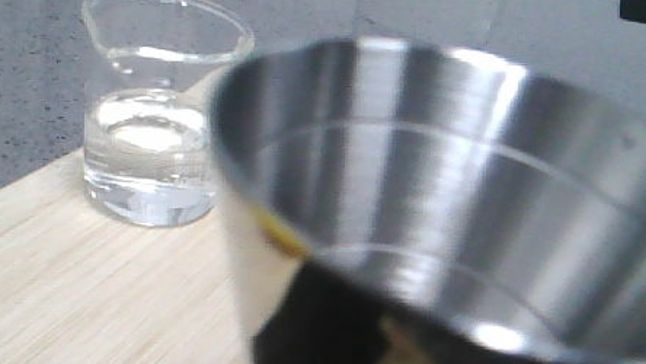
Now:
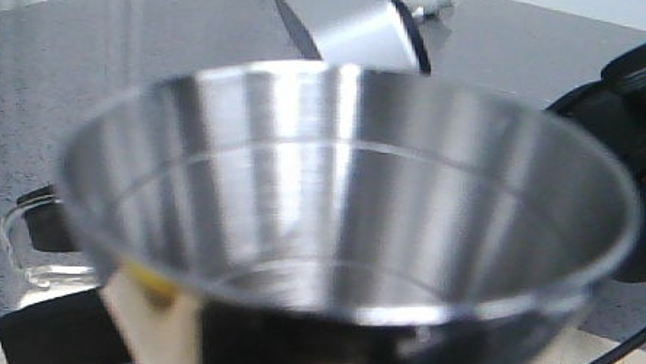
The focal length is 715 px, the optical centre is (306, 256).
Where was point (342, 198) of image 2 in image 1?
moved
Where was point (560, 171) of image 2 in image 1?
moved
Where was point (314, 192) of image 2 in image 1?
moved
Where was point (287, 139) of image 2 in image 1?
moved
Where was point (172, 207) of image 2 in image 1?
moved
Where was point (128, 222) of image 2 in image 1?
moved
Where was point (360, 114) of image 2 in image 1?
moved
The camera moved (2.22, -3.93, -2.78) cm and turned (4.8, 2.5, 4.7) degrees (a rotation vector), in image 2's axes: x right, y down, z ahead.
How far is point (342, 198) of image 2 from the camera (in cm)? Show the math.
Same point in image 1: it moved, so can't triangulate
Estimated depth ~ 11.1 cm
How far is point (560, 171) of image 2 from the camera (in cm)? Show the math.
Same point in image 1: it moved, so can't triangulate
Estimated depth ~ 9.3 cm
